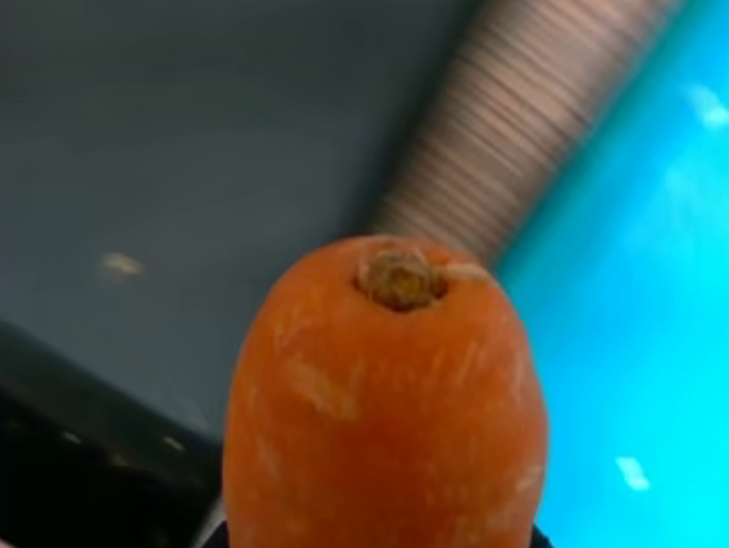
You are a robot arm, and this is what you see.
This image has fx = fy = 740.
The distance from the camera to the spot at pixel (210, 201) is 19 centimeters.
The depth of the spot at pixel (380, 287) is 8 centimeters.
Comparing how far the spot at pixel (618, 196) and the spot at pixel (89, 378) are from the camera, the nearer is the spot at pixel (618, 196).
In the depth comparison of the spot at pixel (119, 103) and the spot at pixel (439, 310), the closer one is the spot at pixel (439, 310).
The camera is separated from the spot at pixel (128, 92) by 19 centimeters.
